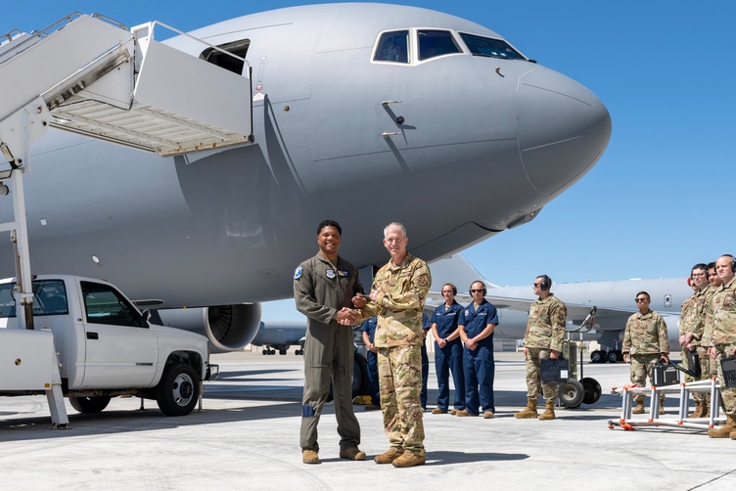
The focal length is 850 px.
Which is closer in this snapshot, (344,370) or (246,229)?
(344,370)

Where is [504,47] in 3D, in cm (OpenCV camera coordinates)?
(172, -249, 1079)

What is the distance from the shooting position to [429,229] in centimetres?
1046

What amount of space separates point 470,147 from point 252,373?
20.7m

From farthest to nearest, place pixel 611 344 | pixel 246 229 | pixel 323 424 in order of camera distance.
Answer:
pixel 611 344 > pixel 246 229 > pixel 323 424

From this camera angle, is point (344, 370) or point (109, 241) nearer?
point (344, 370)

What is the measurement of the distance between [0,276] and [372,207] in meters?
6.32

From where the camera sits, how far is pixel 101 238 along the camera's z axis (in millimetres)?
11858

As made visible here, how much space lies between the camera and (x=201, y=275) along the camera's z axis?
11.7 metres

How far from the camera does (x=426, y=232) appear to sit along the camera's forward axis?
10.5m

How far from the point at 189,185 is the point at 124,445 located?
463 cm

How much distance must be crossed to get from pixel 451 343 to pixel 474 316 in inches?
23.1

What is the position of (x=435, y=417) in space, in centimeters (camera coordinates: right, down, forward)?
(81, 208, 1029)

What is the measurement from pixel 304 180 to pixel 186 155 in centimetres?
177

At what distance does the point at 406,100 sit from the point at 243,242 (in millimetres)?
2806

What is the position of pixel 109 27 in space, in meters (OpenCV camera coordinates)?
(-2.99, -2.51, 9.78)

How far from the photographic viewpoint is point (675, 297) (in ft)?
139

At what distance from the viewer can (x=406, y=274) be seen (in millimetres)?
6189

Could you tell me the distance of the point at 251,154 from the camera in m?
10.7

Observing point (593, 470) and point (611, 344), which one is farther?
point (611, 344)

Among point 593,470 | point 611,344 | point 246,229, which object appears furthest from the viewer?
point 611,344

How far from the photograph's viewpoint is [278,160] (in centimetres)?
1057

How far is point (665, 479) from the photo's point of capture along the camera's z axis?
210 inches
